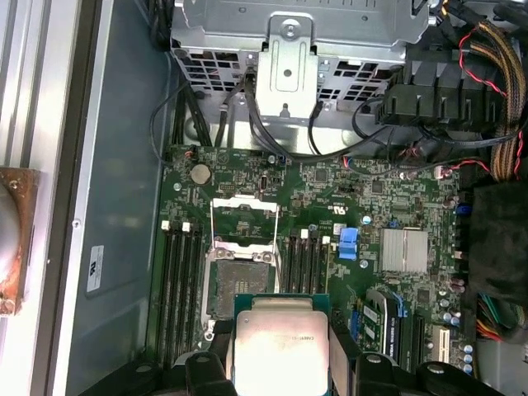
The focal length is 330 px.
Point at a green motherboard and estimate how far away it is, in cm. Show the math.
Pixel: (290, 214)
Endpoints: (154, 255), (454, 261)
Size in pixels = √((454 - 154)² + (261 - 255)²) = 300 px
Actual size ≈ 30.1 cm
Depth = focal length × actual size / size in pixels = 330 × 30.1 / 300 = 33.1 cm
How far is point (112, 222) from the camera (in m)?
0.238
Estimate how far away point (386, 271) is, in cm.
32.4
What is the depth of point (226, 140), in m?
0.355
